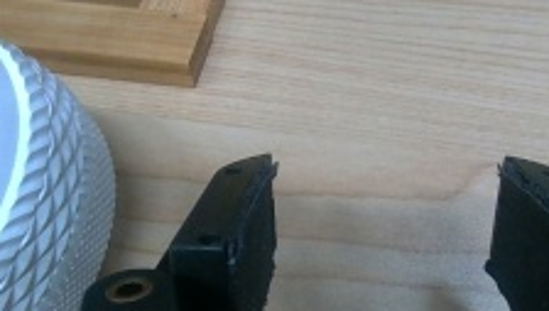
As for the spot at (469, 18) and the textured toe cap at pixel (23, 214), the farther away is the spot at (469, 18).
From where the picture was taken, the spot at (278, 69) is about seventeen centimetres away.
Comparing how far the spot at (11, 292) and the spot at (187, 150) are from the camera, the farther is the spot at (187, 150).
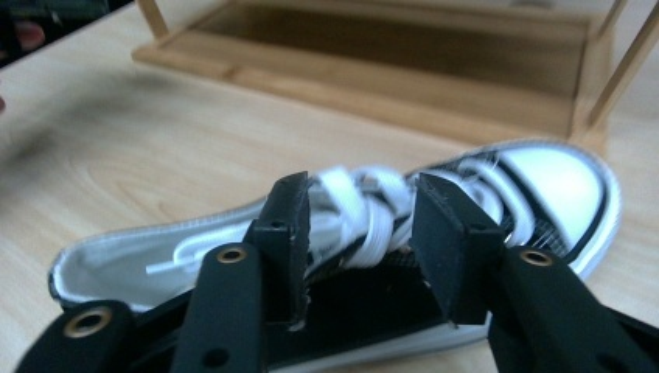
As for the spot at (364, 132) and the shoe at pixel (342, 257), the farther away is the spot at (364, 132).
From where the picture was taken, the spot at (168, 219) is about twenty-four centimetres away.
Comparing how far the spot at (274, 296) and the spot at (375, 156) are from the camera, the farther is the spot at (375, 156).
